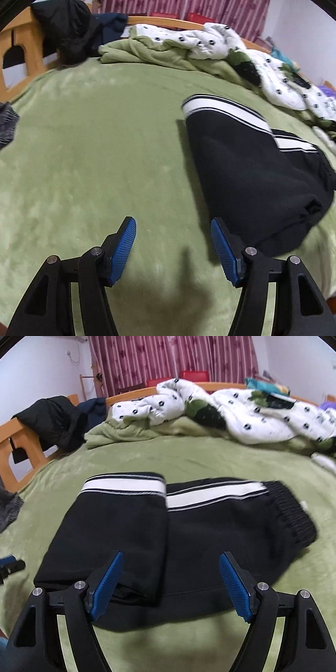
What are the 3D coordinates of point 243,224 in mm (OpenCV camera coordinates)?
(80, 60, 149)

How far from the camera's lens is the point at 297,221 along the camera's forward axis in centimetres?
16.3

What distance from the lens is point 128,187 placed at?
0.659 feet

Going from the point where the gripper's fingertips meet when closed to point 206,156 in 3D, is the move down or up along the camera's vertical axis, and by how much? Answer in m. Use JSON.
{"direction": "up", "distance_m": 0.059}

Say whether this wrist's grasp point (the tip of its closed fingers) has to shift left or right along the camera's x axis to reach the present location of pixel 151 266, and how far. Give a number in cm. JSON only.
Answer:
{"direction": "left", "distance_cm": 2.2}

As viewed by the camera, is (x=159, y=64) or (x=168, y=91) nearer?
(x=168, y=91)

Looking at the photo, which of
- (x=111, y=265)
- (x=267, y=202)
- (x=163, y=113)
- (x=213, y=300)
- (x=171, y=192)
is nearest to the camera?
(x=111, y=265)

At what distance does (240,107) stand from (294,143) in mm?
194

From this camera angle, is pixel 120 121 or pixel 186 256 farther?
pixel 120 121

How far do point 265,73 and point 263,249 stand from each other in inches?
29.59

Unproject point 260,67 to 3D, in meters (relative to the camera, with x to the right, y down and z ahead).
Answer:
(0.431, -0.488, 0.550)

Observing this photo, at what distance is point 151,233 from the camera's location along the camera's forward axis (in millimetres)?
166

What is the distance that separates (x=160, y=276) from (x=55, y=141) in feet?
0.908

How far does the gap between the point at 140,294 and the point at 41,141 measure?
0.990ft

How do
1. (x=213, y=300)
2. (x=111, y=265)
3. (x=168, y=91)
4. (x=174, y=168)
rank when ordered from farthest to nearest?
1. (x=168, y=91)
2. (x=174, y=168)
3. (x=213, y=300)
4. (x=111, y=265)

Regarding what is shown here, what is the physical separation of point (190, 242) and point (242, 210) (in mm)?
68

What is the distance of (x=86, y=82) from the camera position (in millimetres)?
415

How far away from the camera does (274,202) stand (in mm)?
162

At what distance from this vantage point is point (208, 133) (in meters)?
0.224

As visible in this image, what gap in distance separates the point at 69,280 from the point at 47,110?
0.405 meters

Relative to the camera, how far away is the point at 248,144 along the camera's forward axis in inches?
8.86

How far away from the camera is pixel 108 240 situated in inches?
3.35

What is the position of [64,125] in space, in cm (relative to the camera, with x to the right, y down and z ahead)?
(-21.1, -9.1, 26.7)

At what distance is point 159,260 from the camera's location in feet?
0.482

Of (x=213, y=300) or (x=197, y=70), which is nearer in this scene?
(x=213, y=300)

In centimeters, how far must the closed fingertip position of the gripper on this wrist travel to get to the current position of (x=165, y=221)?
5.4

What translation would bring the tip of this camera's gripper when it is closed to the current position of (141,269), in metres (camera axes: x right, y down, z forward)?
(-0.032, 0.059, 0.010)
